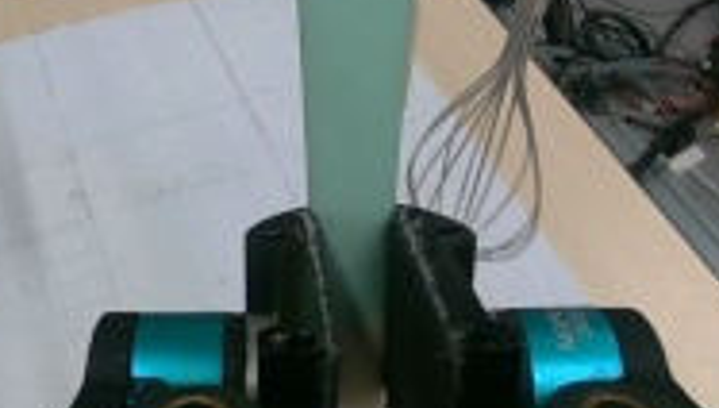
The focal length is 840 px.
> Tell me how far it is between point 709,182 and point 13,155. Use millimeters. Number only.
1174
> what is distance of point 13,155 to the camera
Use millimeters. Number only.
547
> Please tell me whether point 294,390 or point 709,182 is farther from the camera.
point 709,182
> I'd like the distance from the camera to point 713,71. Use millimeters. Number only.
1545
> What's the camera depth reading for point 32,290, in millimeters? Number only.
479
